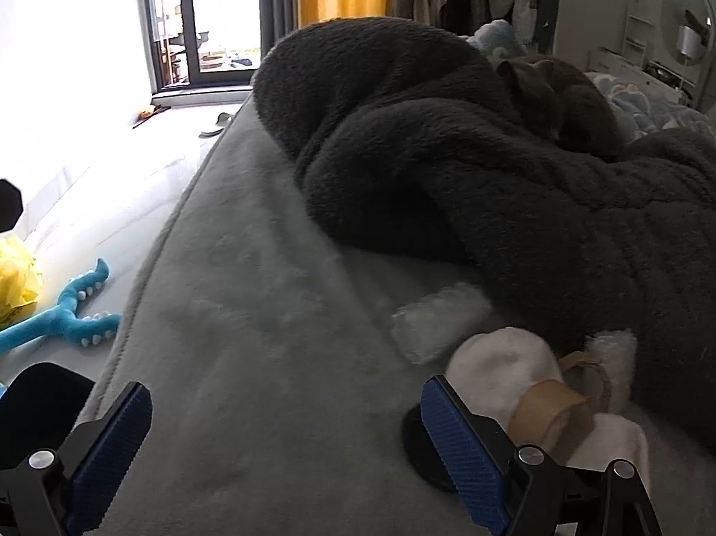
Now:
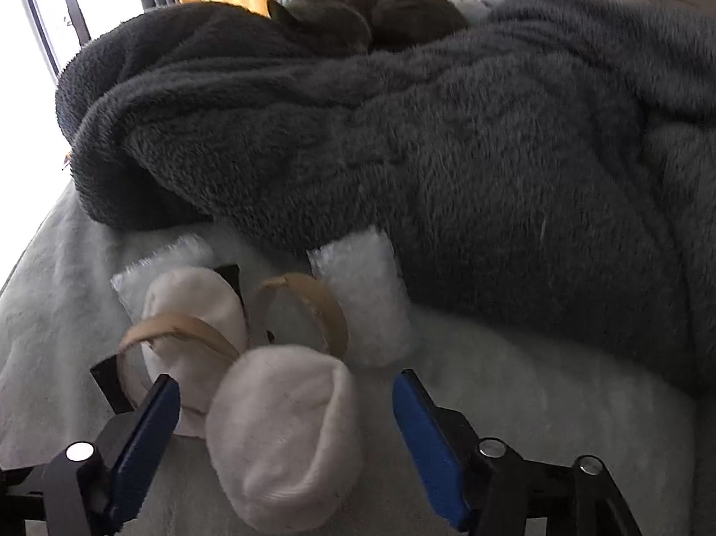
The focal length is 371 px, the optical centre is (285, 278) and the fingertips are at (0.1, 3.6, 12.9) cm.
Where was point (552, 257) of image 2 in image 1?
[701, 371]
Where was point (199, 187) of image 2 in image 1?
[508, 248]
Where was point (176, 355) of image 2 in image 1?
[566, 417]
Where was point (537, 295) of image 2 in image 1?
[685, 394]
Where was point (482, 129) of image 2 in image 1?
[679, 268]
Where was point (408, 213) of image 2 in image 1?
[639, 320]
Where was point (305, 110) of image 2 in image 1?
[572, 203]
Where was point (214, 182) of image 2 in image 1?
[524, 250]
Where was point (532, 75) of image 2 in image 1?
[702, 229]
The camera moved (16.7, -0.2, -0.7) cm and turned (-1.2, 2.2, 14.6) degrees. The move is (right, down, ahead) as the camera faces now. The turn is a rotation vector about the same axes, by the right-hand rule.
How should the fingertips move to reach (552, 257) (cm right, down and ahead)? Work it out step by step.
In image 1: (701, 371)
Lens distortion: too large to triangulate
Depth by eye ≈ 13.7 cm
Right of the camera ≈ 12.2 cm
Down from the camera ≈ -1.0 cm
From the fingertips = (right, down, depth) - fingertips = (12.2, -1.0, 13.7) - (0.1, 3.6, 12.9) = (12.1, -4.6, 0.8) cm
Would the fingertips close on that exact spot? no
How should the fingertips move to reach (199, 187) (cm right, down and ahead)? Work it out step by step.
In image 1: (508, 248)
Lens distortion: too large to triangulate
Depth by eye ≈ 20.5 cm
Right of the camera ≈ -5.0 cm
Down from the camera ≈ -5.2 cm
From the fingertips = (right, down, depth) - fingertips = (-5.0, -5.2, 20.5) - (0.1, 3.6, 12.9) = (-5.1, -8.8, 7.6) cm
Would the fingertips close on that exact spot? no
